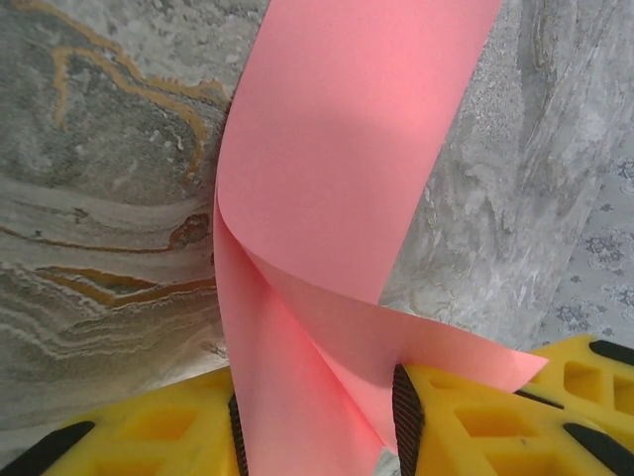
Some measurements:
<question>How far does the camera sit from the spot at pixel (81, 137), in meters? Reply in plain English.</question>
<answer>The spot at pixel (81, 137) appears at a camera distance of 0.063m.</answer>
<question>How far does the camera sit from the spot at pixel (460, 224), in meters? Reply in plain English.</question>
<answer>The spot at pixel (460, 224) appears at a camera distance of 0.198m.</answer>
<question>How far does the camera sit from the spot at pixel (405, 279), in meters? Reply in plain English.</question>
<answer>The spot at pixel (405, 279) appears at a camera distance of 0.173m.</answer>
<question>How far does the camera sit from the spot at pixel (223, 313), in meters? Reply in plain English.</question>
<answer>The spot at pixel (223, 313) appears at a camera distance of 0.094m.</answer>
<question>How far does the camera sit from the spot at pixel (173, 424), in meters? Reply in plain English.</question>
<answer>The spot at pixel (173, 424) appears at a camera distance of 0.071m.</answer>
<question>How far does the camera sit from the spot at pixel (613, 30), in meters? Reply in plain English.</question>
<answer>The spot at pixel (613, 30) appears at a camera distance of 0.288m.</answer>
